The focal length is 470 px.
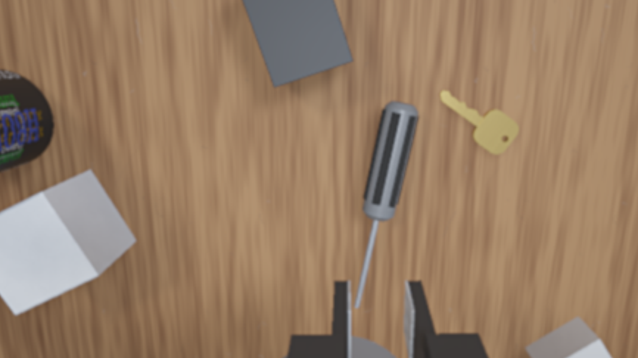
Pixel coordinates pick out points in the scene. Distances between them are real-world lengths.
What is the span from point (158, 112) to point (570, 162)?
0.241 metres

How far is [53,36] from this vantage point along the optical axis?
0.265 m

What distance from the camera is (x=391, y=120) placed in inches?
9.88

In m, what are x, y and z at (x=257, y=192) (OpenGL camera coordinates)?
(-0.036, -0.008, -0.283)

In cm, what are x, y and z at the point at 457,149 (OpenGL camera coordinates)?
(8.2, 1.7, -27.2)

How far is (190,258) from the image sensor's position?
0.295 metres

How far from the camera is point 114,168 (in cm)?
28.3

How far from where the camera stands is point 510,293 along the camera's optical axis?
294 millimetres

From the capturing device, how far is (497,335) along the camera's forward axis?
30.2 cm

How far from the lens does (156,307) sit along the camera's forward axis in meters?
0.305

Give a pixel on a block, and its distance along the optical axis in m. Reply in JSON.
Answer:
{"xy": [293, 16], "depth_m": 0.223}

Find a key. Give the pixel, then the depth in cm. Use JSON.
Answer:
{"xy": [485, 125], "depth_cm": 26.4}

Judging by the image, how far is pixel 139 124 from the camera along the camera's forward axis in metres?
0.276

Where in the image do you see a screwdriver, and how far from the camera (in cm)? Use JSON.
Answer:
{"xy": [386, 171], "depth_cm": 25.7}
